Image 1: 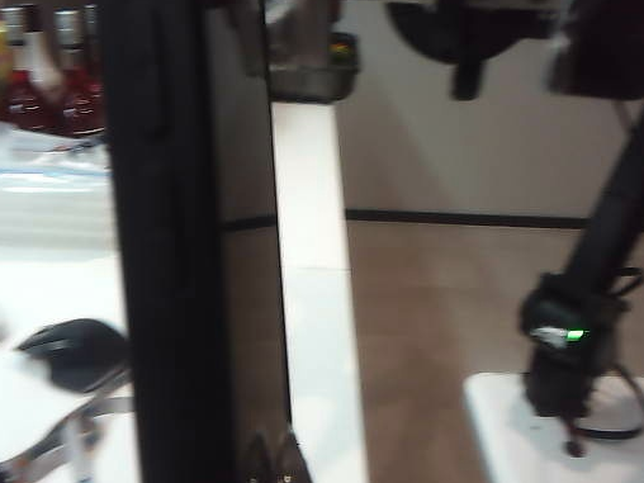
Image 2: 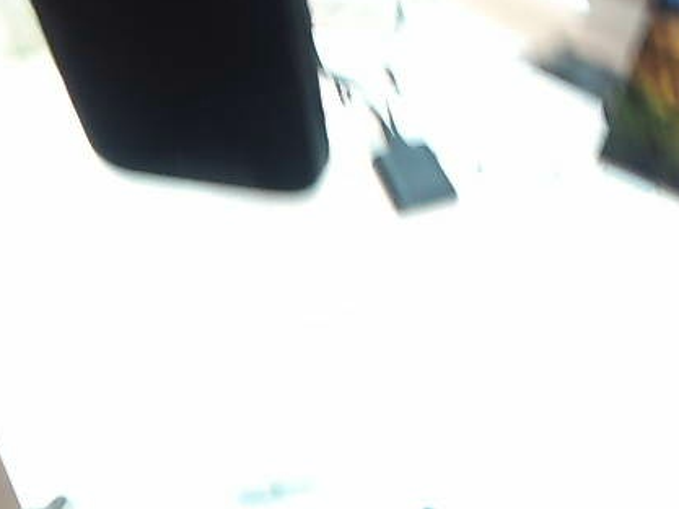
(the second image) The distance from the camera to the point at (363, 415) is 0.48 m.
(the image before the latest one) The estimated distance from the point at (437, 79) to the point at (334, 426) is 1.98 m.
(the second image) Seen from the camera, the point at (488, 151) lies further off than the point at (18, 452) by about 0.16 m.
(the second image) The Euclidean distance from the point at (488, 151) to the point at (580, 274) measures 0.16 m.
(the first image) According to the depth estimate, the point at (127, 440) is 0.53 m from the camera.
